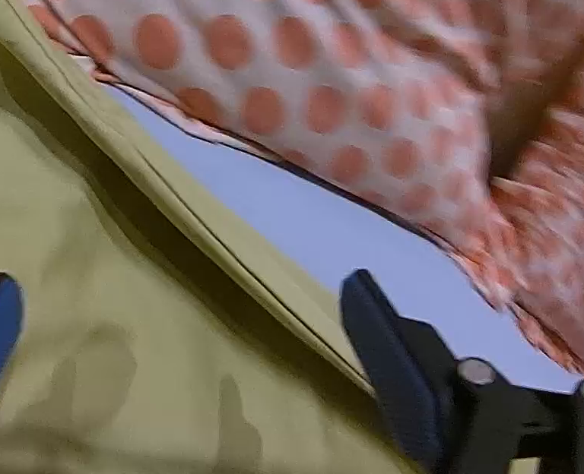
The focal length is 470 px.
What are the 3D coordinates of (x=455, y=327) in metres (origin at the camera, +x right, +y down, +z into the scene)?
(0.136, 0.076, 0.363)

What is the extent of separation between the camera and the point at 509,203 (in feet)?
1.545

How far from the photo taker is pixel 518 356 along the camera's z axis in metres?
0.437

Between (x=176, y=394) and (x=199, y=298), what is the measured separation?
0.144ft

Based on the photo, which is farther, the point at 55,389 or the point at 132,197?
the point at 132,197

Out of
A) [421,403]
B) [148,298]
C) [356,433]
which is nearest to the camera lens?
[421,403]

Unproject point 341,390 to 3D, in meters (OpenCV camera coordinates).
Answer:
(0.026, 0.074, 0.216)

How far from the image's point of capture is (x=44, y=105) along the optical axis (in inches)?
6.79

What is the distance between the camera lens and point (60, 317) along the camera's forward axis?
14.0 cm

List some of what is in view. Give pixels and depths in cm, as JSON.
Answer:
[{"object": "white bed", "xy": [307, 216], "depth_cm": 29.1}]

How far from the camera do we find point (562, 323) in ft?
1.553

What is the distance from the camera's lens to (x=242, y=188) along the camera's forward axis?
0.264 m

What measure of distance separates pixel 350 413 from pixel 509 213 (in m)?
0.345

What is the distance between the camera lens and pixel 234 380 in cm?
17.8

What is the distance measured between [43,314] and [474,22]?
1.163ft

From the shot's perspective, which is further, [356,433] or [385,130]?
[385,130]

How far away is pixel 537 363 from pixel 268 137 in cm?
41.7

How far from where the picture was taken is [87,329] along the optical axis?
0.478 ft
